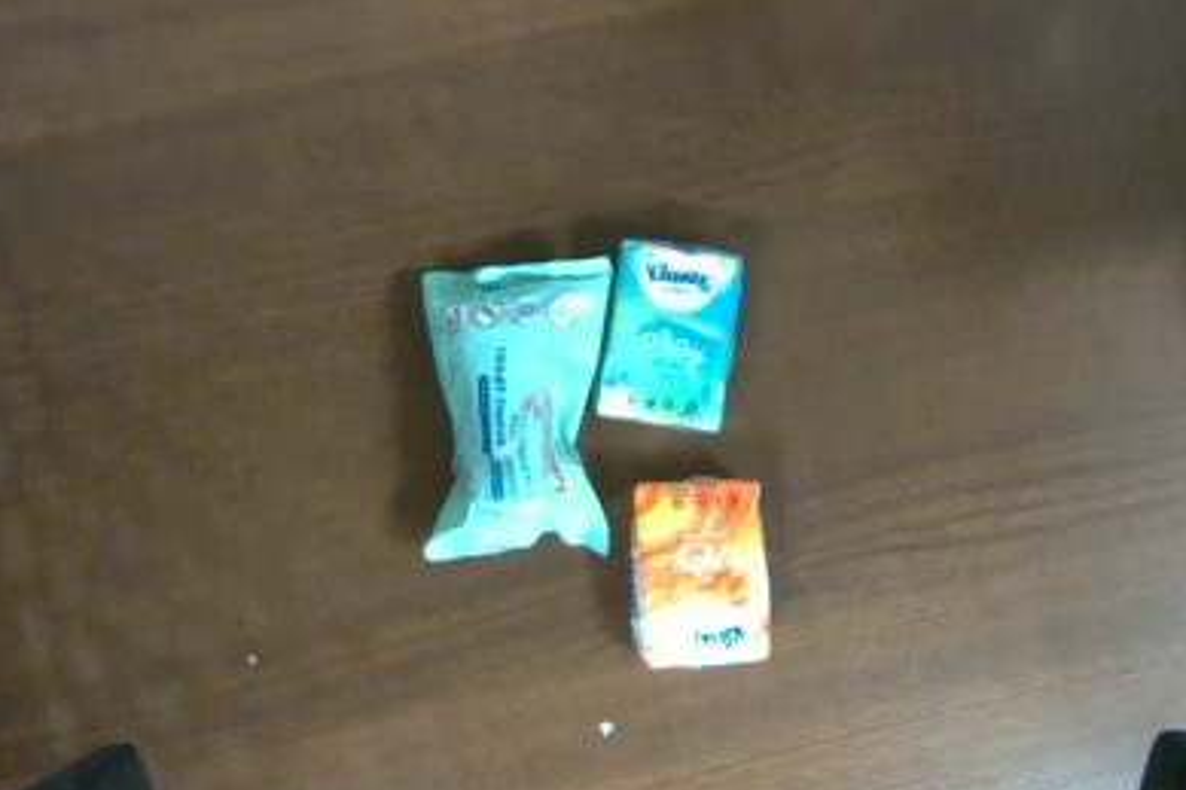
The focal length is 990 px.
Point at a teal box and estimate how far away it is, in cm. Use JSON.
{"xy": [675, 291], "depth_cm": 41.1}
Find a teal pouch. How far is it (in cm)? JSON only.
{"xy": [513, 315], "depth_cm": 39.4}
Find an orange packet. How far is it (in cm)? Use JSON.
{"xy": [702, 626], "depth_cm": 40.3}
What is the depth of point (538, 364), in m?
0.393
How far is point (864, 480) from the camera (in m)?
0.439
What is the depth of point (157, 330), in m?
0.424
